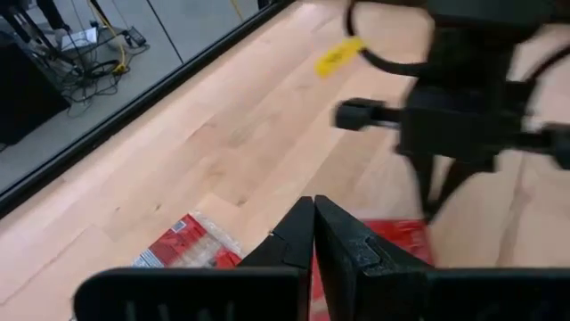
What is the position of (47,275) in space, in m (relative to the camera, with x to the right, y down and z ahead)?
(-0.249, 0.117, 0.296)

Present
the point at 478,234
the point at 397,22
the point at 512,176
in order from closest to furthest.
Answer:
the point at 478,234 → the point at 512,176 → the point at 397,22

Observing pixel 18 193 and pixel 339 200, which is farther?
pixel 18 193

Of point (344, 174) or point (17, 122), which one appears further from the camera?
point (17, 122)

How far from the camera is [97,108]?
2195mm

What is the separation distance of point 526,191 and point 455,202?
72 mm

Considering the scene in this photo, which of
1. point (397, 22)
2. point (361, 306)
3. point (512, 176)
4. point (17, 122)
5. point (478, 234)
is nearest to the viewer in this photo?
point (361, 306)

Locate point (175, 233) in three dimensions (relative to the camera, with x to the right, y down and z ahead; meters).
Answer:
(-0.115, 0.072, 0.297)

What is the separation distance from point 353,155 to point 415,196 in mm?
85

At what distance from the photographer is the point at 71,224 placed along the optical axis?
33.6 cm

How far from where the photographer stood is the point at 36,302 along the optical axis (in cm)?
27.9

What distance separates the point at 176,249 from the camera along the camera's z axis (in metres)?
0.280

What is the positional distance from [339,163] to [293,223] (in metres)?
0.269

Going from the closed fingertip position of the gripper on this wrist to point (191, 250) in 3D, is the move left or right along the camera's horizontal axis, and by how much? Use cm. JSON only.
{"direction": "left", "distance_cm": 10.2}

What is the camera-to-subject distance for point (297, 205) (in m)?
0.099

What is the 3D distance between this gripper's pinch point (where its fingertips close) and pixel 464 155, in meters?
0.107

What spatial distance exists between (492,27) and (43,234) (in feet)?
1.480

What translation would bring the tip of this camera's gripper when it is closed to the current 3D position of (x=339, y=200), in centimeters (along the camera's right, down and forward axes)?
(4.6, 2.1, 20.2)

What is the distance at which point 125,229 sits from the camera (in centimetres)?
32.2

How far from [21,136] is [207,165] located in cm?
252.6

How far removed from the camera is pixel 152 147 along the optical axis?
40.9 cm

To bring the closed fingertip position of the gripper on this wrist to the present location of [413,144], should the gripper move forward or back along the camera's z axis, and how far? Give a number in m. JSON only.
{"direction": "forward", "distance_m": 0.067}

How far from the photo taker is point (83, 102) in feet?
7.441

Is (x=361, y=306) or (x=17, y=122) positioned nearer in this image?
(x=361, y=306)

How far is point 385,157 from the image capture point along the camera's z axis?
34.1 cm

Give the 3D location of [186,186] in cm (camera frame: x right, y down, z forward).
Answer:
(-12.3, 2.9, 35.2)

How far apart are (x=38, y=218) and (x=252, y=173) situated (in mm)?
267
